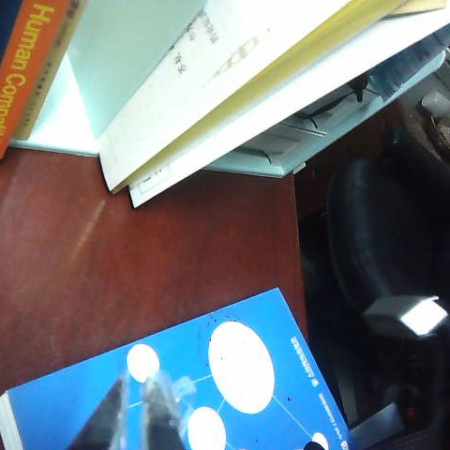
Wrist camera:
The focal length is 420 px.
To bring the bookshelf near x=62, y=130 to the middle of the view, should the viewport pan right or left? Left.
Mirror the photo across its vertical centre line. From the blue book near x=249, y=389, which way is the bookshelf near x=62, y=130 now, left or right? Right.
